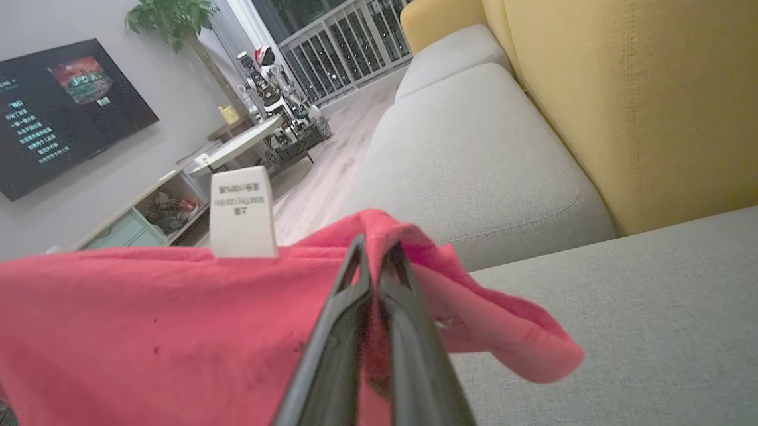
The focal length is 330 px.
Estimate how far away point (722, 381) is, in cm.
22.9
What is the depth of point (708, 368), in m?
0.24
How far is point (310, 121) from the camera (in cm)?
321.6
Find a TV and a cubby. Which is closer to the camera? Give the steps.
TV: at (46, 114), depth ≈ 206.7 cm
Cubby: at (168, 211), depth ≈ 259.6 cm
Compare the depths: 206.7 < 259.6
Closer: TV
